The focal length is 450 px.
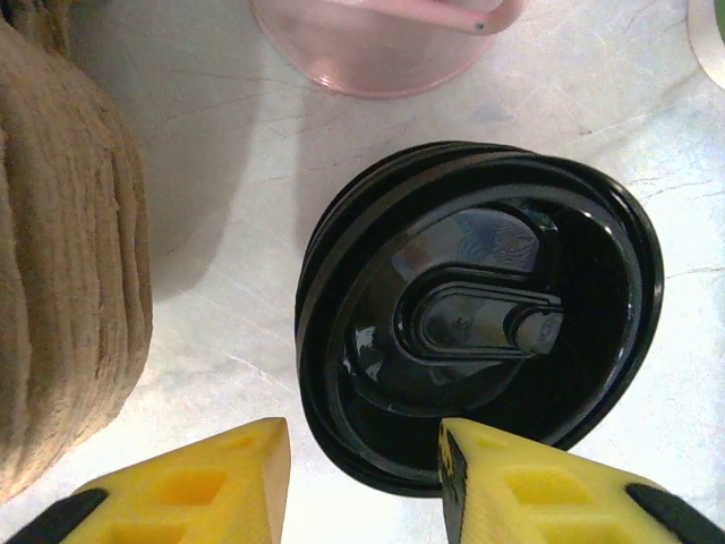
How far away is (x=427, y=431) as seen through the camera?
12.6 cm

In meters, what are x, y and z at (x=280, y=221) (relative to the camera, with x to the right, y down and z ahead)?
(-0.027, -0.018, 0.155)

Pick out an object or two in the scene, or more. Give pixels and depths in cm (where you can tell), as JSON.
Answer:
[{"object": "pink translucent container", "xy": [374, 40]}, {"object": "stacked brown pulp cup carriers", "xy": [62, 249], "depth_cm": 7.7}]

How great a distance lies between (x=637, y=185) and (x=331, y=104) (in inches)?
4.41

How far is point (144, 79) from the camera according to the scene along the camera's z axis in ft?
0.489

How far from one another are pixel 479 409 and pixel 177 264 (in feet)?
0.365

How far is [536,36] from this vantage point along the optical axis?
0.152 meters

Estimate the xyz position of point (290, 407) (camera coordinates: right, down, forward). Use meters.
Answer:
(-0.024, 0.048, 0.161)

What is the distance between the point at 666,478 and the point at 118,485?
7.50 inches

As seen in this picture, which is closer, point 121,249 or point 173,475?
point 173,475

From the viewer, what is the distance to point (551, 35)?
0.498 feet

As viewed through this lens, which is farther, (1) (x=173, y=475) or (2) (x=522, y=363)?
(2) (x=522, y=363)

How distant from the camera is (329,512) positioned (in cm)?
16.5

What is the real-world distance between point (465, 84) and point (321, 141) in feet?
0.174

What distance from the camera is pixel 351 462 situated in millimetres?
110

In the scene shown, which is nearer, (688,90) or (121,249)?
(121,249)

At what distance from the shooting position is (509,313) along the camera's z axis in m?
0.119

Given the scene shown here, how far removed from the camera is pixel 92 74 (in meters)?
0.148
